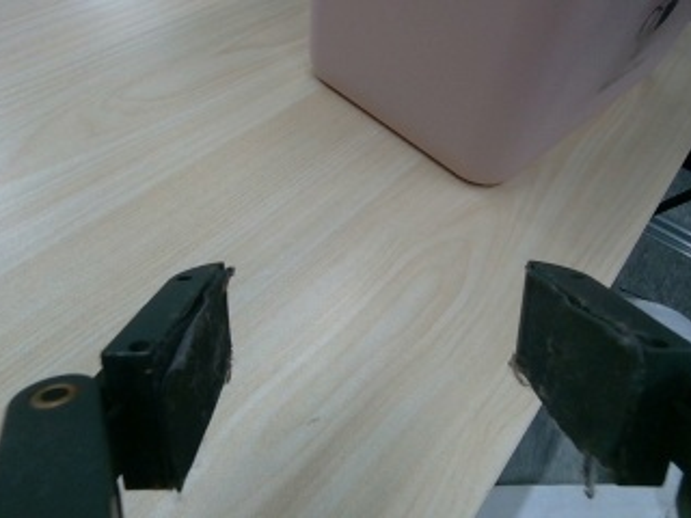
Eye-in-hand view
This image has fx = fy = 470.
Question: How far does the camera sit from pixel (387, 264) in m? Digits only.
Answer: 0.208

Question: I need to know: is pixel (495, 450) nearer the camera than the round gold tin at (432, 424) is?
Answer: not in view

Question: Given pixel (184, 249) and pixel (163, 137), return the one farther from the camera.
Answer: pixel (163, 137)

